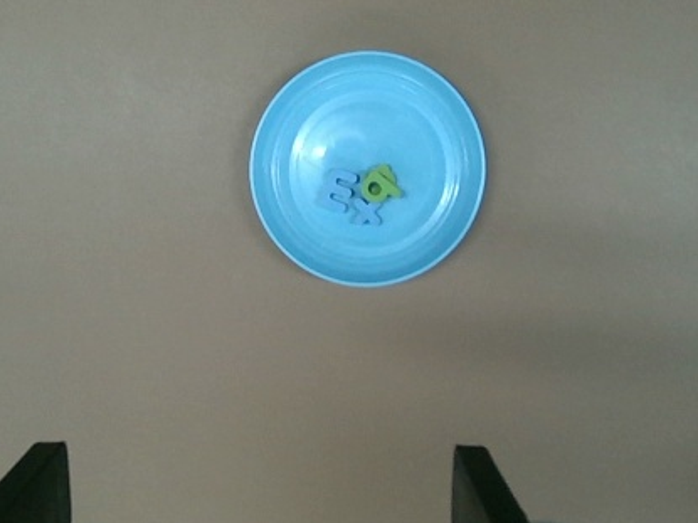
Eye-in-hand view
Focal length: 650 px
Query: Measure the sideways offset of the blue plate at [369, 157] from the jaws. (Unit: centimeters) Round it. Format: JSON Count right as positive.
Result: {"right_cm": 7}
